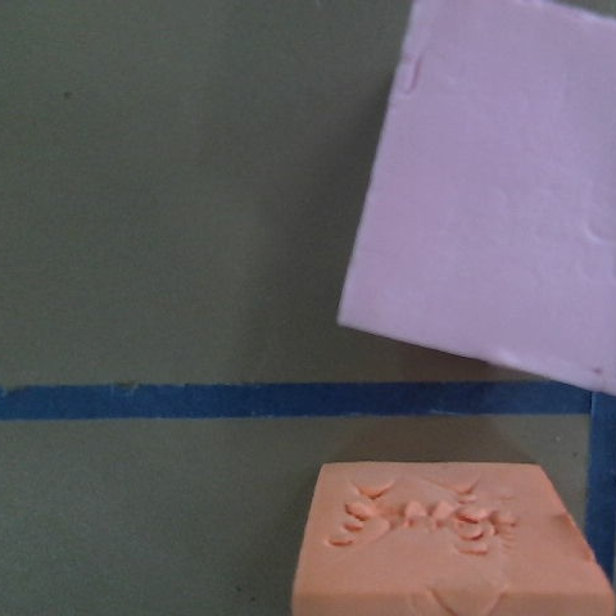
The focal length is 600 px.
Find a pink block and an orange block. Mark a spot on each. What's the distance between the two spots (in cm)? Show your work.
Pink block: pixel (566, 157), depth: about 9.8 cm
Orange block: pixel (410, 538), depth: about 12.3 cm
Gap across the image: about 7.7 cm
Depth gap = 12.3 - 9.8 = 2.5 cm
Straight-line distance = sqrt(gap across the image^2 + depth gap^2) = sqrt(7.7^2 + 2.5^2) = 8.1 cm
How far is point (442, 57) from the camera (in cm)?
9.5
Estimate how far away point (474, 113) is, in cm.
9.6
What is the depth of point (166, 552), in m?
0.172
